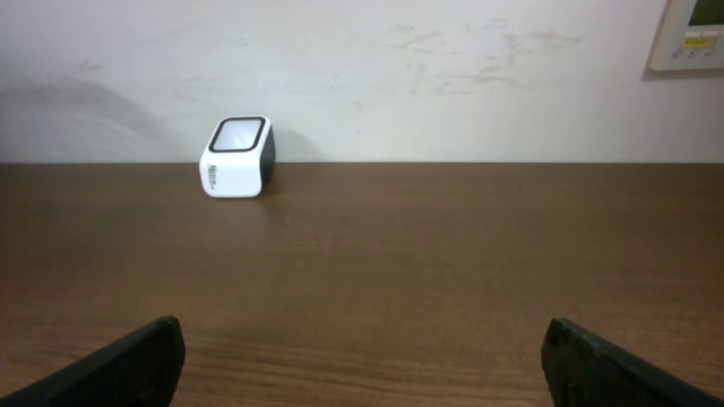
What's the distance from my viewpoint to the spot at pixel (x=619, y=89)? About 21.3 inches
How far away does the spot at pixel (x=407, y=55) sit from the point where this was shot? About 21.8 inches
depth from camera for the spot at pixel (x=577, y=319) About 12.2 inches
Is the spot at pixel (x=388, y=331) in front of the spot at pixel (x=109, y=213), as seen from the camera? Yes
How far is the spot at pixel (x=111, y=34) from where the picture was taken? About 23.2 inches
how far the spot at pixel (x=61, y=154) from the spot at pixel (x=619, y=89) About 39.0 inches
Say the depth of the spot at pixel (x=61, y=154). About 28.1 inches
